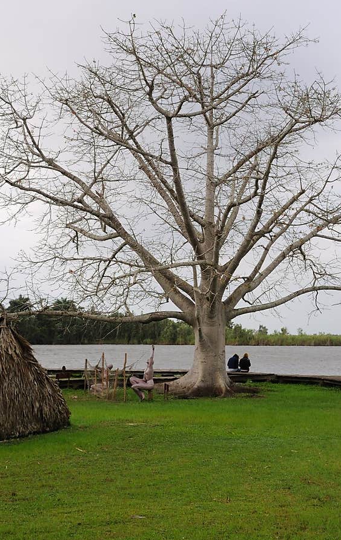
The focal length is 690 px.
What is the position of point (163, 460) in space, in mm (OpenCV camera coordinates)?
(-107, 2866, 10331)

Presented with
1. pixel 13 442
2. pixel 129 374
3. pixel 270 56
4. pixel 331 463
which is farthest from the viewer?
pixel 129 374

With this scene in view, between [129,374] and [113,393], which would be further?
[129,374]

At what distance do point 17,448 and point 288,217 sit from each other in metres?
13.4

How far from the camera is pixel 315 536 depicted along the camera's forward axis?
20.9ft

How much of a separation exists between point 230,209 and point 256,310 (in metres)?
3.95

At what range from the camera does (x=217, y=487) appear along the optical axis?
839 centimetres

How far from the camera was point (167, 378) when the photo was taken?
25.8m

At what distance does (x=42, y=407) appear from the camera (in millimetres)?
13032

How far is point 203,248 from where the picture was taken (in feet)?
71.1

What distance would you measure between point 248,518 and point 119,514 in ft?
4.42

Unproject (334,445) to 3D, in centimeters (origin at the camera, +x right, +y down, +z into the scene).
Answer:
(279, 300, 1154)

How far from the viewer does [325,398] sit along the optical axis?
20120 millimetres

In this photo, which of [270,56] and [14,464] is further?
[270,56]

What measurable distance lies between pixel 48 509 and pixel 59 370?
2107cm

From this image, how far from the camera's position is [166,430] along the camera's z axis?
13.4 metres

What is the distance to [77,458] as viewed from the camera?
1056cm

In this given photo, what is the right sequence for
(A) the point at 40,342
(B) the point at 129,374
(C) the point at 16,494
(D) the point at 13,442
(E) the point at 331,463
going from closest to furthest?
(C) the point at 16,494 → (E) the point at 331,463 → (D) the point at 13,442 → (B) the point at 129,374 → (A) the point at 40,342

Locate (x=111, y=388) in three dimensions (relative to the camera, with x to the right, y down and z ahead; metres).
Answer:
(-1.81, 3.65, 21.17)

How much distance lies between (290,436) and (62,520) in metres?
6.55

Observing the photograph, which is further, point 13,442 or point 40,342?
point 40,342

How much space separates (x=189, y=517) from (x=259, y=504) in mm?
985

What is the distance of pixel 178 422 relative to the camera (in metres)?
14.9
